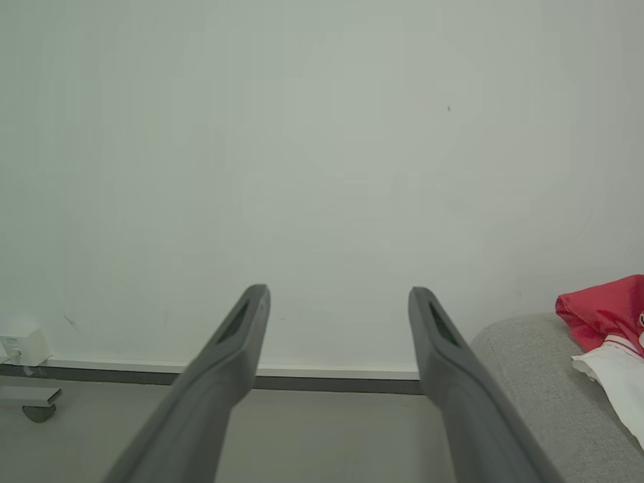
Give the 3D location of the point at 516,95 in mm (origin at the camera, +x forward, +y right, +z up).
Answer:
(561, 309, 234)

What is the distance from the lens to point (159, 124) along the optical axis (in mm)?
690

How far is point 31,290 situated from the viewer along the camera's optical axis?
873mm

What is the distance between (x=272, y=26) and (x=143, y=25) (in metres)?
0.228

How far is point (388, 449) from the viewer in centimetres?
64.0

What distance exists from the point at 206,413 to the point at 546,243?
69.7cm

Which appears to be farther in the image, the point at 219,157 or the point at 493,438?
the point at 219,157

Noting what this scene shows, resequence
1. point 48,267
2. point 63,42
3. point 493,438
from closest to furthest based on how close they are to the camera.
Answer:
point 493,438 < point 63,42 < point 48,267

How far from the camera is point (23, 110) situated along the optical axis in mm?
734

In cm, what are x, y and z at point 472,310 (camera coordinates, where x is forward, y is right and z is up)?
(68.3, 30.2, -13.8)

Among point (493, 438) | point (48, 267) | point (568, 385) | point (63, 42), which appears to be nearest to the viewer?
point (493, 438)

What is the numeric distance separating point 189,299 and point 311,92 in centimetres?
50.4

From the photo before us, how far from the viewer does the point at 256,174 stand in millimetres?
683

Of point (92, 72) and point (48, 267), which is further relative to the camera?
point (48, 267)

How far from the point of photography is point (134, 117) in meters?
0.694

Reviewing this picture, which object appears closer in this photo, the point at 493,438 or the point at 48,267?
the point at 493,438

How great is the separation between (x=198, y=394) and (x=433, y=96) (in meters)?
0.616

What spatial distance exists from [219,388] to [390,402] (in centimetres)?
77.4

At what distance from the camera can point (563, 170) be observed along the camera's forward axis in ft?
1.892

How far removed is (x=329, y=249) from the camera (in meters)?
0.700

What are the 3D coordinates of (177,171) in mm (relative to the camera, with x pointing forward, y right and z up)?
(711, -280, 132)

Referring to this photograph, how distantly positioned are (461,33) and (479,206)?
27.4 cm

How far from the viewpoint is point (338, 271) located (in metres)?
0.711
